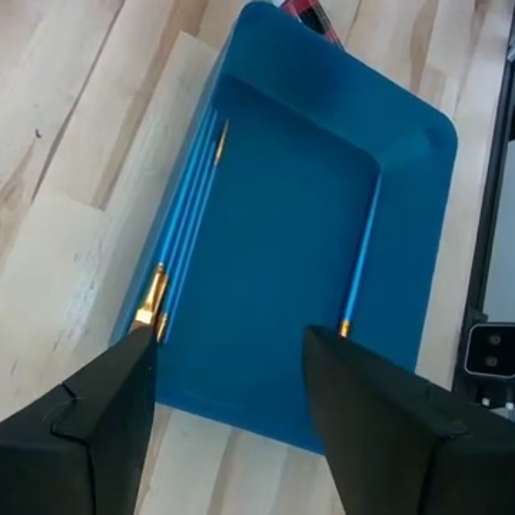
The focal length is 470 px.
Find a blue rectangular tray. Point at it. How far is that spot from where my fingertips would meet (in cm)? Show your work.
Where the fingertips would meet: at (234, 343), depth ≈ 11.0 cm
Blue rectangular tray: at (328, 128), depth ≈ 37.7 cm
Ahead = object depth − fingertip depth = 37.7 − 11.0 = 26.7 cm
Right of the fingertips ≈ 10.1 cm
Down from the fingertips ≈ -12.9 cm
Straight-line distance = √(ahead² + right² + down²) = √(26.7² + 10.1² + (-12.9)²) = 31.3 cm
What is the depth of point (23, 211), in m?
0.29
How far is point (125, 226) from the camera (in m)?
0.31
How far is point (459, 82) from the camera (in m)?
0.45
